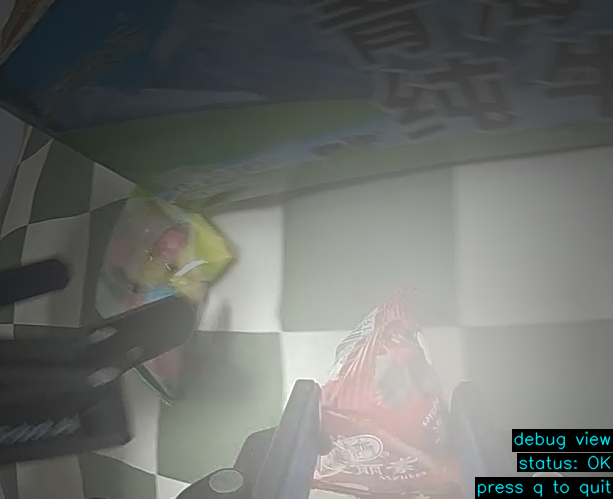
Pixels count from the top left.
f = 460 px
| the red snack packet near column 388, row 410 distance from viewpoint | 97 millimetres |
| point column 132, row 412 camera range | 194 millimetres |
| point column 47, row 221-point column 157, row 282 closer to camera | point column 157, row 282 |
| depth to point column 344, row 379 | 103 millimetres |
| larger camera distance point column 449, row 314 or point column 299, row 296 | point column 299, row 296 |
